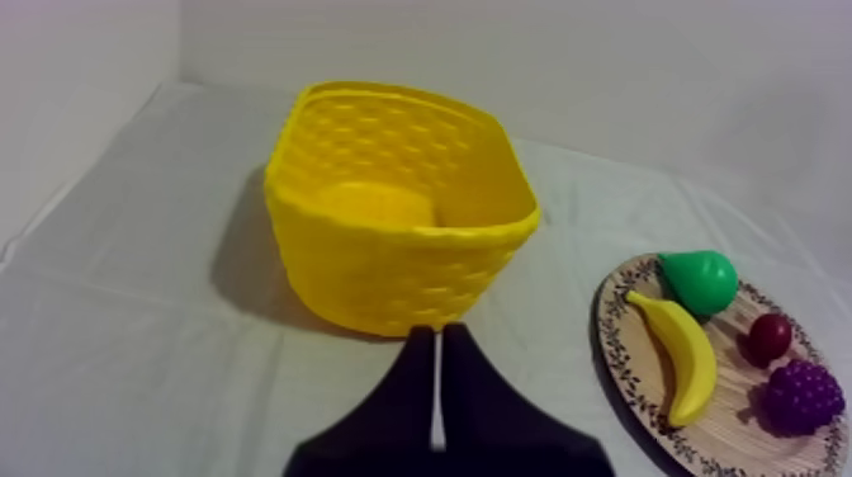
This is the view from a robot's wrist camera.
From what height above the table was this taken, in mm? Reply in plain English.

The lens's height over the table is 283 mm.

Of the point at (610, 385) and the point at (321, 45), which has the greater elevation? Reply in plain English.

The one that's higher is the point at (321, 45).

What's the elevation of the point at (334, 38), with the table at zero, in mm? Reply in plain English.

The point at (334, 38) is 92 mm above the table.

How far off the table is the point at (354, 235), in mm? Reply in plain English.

Relative to the table, the height of the point at (354, 235) is 105 mm.

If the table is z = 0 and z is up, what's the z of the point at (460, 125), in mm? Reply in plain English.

Relative to the table, the height of the point at (460, 125) is 89 mm.

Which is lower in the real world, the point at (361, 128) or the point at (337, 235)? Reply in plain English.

Of the point at (361, 128) and the point at (337, 235), the point at (361, 128) is lower.

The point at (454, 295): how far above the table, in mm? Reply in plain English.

The point at (454, 295) is 54 mm above the table.

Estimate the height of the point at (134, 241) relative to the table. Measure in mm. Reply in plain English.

The point at (134, 241) is 0 mm above the table.

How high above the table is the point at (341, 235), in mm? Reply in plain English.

Measured up from the table, the point at (341, 235) is at 102 mm.

